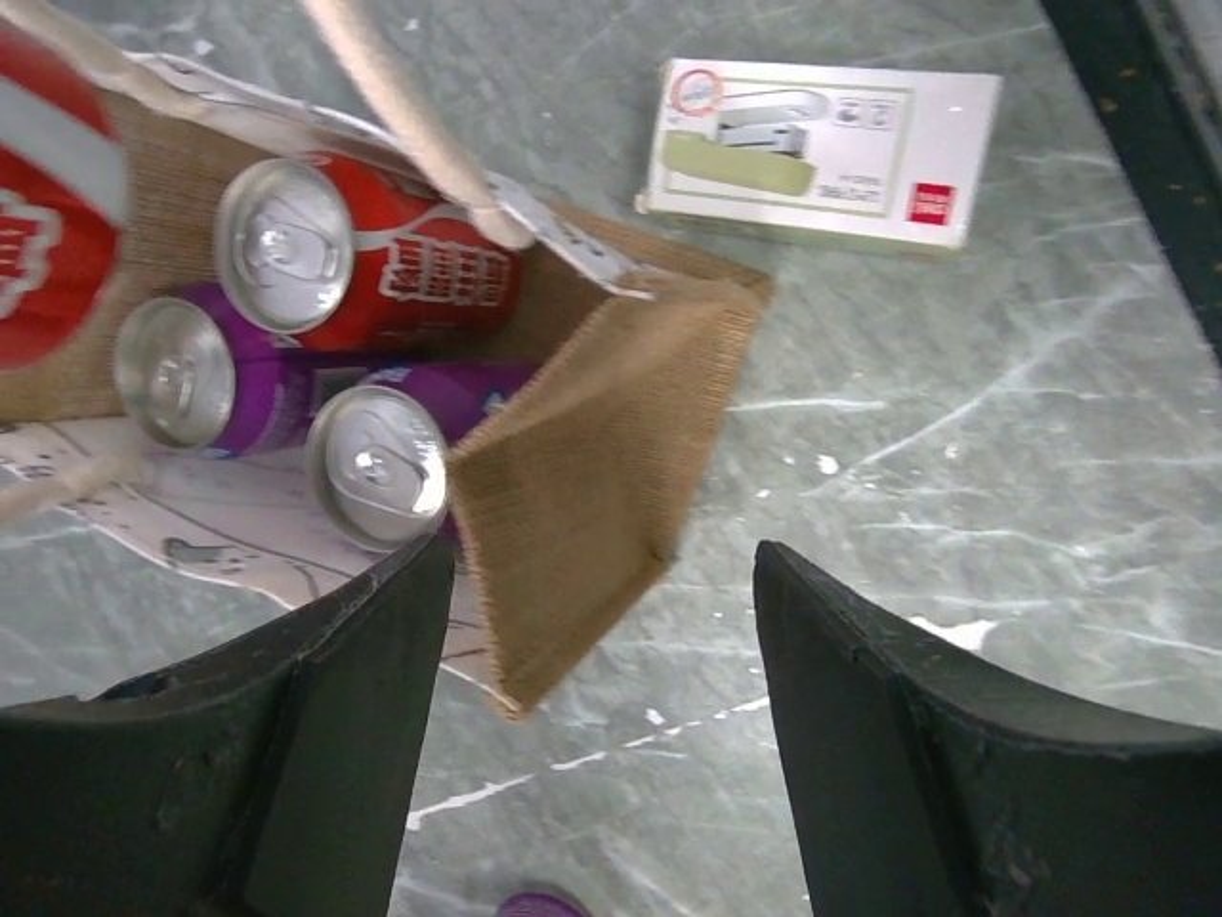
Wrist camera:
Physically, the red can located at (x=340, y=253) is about 11.0 cm in length.
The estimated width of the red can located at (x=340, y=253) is 5.9 cm.
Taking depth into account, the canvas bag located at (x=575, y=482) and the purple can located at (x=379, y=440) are 6.4 cm apart.
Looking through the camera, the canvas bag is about 23.5 cm away.
